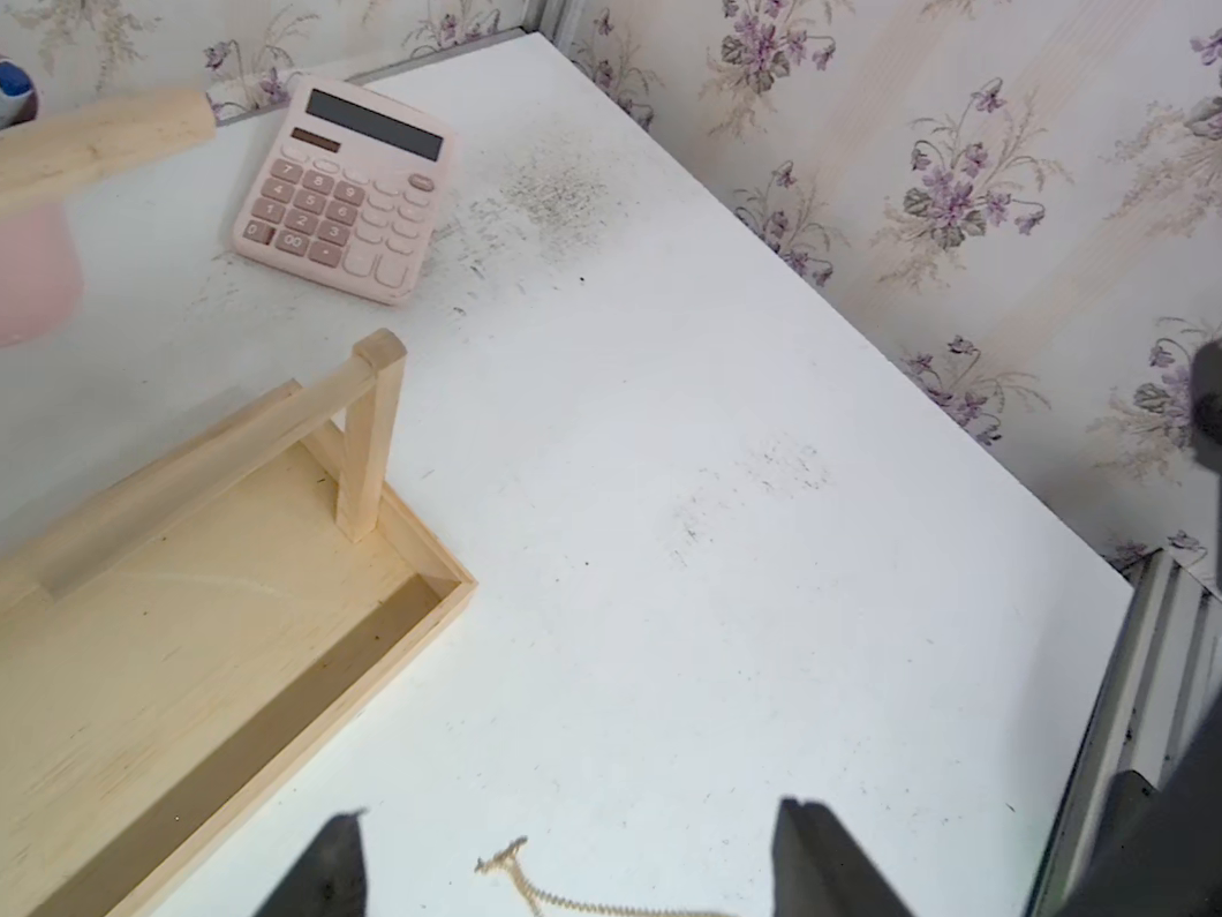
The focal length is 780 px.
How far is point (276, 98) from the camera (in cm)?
62.1
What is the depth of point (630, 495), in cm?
50.8
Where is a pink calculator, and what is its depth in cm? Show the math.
Position in the image: (340, 210)
Edges: (265, 159), (437, 219)
Span in pixels = √((437 - 265)² + (219 - 159)²) = 182 px
Physical span ≈ 12.0 cm
Distance = focal length · physical span / span in pixels = 780 · 12.0 / 182 = 51.4 cm
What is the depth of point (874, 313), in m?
0.736
